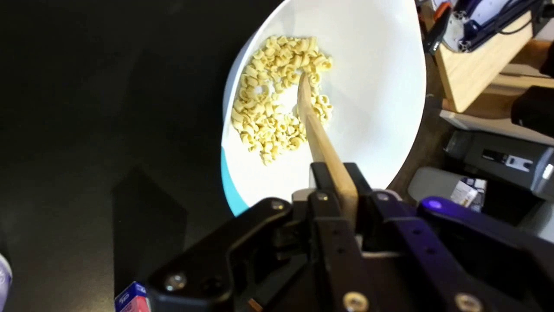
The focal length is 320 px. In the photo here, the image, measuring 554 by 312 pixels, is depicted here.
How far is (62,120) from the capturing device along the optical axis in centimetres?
36.9

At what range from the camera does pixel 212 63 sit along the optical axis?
43.5 cm

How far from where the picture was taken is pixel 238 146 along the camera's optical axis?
439 millimetres

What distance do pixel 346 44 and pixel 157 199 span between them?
0.348 metres

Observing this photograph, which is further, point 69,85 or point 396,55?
point 396,55

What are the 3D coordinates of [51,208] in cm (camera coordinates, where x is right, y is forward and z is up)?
(-28.1, 39.1, -6.3)

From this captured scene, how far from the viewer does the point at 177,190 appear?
1.530ft

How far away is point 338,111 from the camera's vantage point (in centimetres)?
51.3

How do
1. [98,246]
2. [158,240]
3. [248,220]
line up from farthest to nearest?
[158,240]
[98,246]
[248,220]

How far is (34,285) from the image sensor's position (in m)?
0.409

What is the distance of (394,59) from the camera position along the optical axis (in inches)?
16.80

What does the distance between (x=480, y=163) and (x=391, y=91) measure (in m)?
1.691

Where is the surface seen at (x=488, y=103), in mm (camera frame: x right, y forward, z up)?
(942, 1428, 239)

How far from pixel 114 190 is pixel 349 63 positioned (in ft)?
1.229

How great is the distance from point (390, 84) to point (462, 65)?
35.2 cm

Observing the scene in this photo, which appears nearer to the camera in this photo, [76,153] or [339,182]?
[339,182]

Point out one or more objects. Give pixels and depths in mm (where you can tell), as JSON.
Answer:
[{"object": "bowl", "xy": [372, 78], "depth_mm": 461}, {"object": "pasta", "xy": [263, 117], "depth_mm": 474}, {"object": "handle", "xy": [322, 138]}]

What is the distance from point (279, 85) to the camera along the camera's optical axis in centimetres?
47.3
